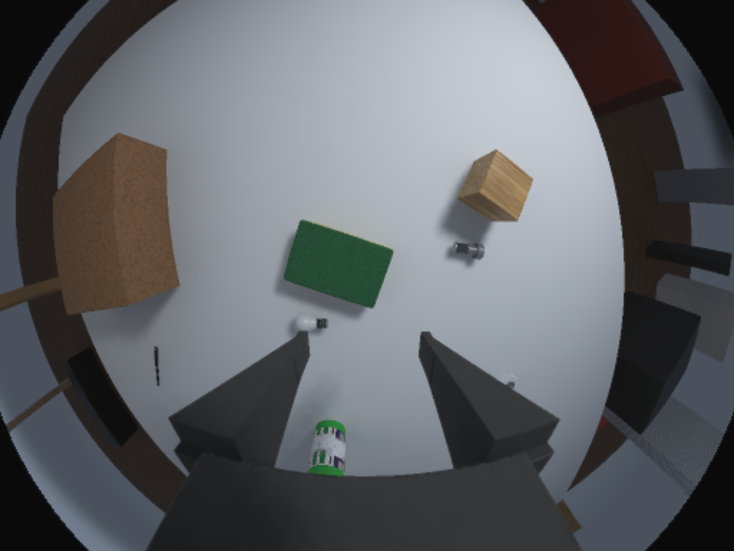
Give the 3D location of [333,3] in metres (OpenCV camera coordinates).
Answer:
(-0.048, -0.389, 0.187)

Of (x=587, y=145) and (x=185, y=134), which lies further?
(x=587, y=145)

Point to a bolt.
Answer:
(469,250)

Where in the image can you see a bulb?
[308, 322]

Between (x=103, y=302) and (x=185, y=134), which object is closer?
(x=103, y=302)

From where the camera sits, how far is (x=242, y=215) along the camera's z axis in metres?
0.244

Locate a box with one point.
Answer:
(119, 228)

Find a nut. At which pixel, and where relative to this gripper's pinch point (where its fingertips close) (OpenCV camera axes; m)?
(506, 378), offset (0.201, 0.101, 0.134)

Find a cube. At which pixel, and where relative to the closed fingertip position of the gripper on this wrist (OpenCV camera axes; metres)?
(496, 188), offset (0.125, -0.127, 0.046)

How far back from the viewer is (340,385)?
0.287 metres

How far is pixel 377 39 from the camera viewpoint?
0.207 m

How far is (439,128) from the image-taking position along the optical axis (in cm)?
23.5

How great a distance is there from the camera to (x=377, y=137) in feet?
0.771

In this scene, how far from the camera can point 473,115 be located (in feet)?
0.762

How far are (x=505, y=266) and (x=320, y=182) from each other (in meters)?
0.238

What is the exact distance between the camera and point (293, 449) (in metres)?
0.310

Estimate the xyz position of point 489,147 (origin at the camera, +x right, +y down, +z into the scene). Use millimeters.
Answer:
(148, -155, 240)

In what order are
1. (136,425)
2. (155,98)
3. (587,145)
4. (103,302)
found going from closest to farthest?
(103,302) < (155,98) < (587,145) < (136,425)

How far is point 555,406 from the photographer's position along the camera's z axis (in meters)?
0.328

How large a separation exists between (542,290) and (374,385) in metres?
0.263

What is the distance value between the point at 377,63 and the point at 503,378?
1.470 feet

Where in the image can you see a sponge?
[337,263]

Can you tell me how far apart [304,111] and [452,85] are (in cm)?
18.2
